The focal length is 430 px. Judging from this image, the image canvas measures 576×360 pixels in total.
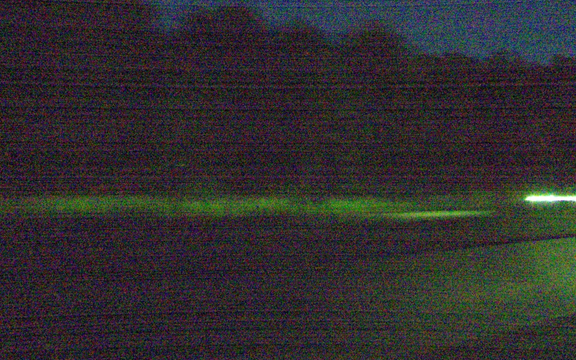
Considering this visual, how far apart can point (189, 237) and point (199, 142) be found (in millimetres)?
22944

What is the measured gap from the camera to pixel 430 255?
12.8 ft

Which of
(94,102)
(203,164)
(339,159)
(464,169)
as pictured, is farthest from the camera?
(464,169)

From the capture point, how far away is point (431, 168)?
33.3 metres

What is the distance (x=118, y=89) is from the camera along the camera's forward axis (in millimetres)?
21875

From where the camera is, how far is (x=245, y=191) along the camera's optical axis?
89.1 ft

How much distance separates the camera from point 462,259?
13.5 ft

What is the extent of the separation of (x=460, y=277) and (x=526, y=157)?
43.2m

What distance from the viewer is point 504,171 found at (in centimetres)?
3869

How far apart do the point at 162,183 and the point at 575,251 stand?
72.0ft

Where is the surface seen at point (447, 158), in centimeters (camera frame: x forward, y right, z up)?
(3405, 1286, 165)

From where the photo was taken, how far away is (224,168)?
26397 millimetres

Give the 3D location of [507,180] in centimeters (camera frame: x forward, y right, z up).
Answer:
(3887, 2028, -6)

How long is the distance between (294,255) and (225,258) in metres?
0.55

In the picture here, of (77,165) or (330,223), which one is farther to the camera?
(77,165)

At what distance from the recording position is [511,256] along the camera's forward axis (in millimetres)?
4428

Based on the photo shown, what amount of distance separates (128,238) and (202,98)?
2328 centimetres

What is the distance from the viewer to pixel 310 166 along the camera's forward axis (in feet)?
86.1

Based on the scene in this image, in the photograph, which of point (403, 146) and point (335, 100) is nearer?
point (335, 100)

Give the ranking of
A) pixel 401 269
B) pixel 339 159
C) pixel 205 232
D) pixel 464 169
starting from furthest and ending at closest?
pixel 464 169, pixel 339 159, pixel 401 269, pixel 205 232

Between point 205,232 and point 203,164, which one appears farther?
point 203,164

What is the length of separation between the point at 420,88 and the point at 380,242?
29.4m

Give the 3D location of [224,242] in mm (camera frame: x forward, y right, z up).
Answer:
(3253, -472, -454)
